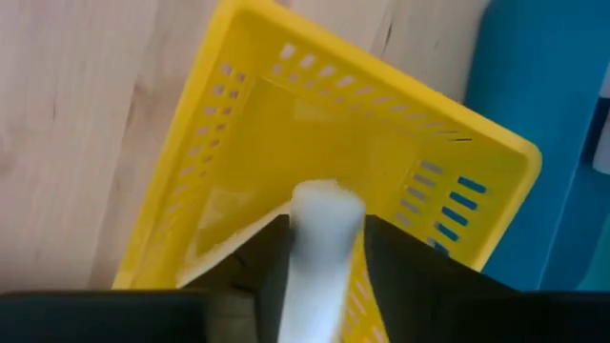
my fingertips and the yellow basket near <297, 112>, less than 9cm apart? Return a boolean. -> true
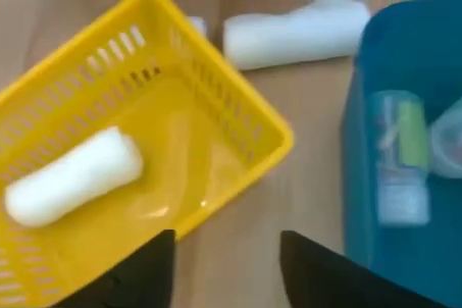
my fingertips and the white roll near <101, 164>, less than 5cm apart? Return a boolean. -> false
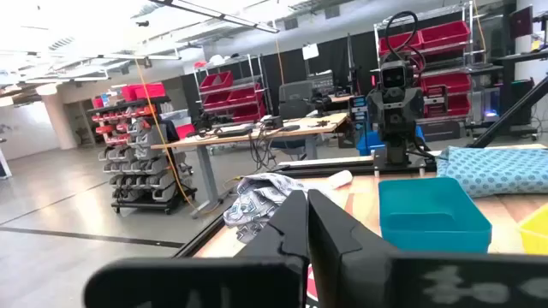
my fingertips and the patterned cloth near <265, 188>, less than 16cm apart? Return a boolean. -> false
